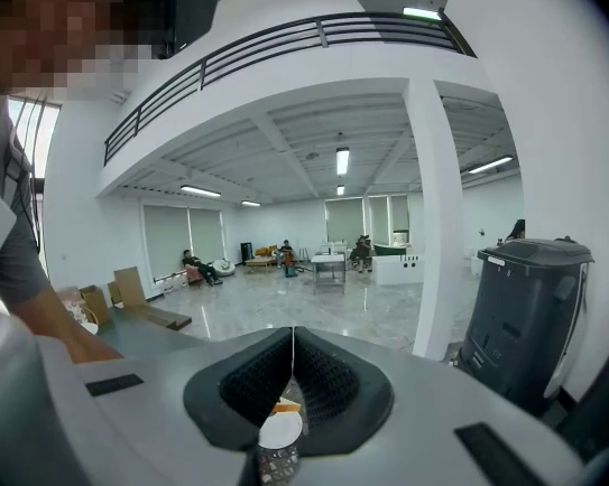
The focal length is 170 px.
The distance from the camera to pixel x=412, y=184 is 487.9cm.
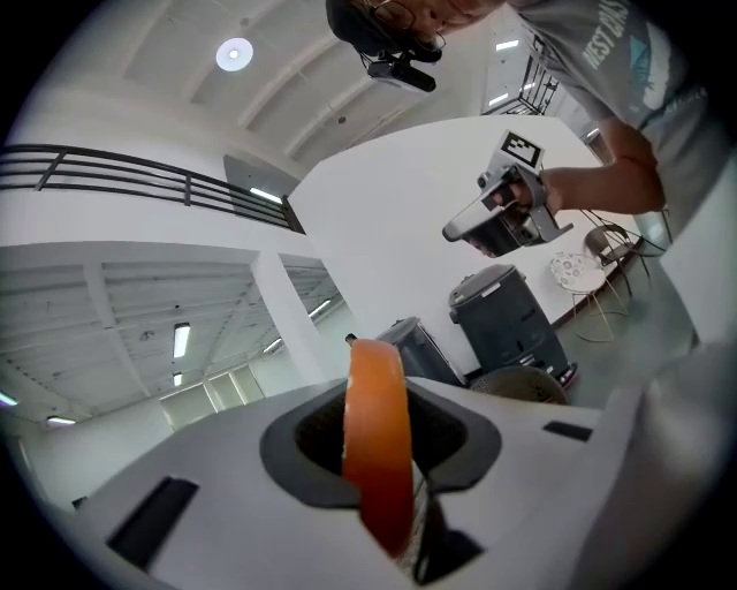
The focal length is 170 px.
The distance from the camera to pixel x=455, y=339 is 179.8cm.
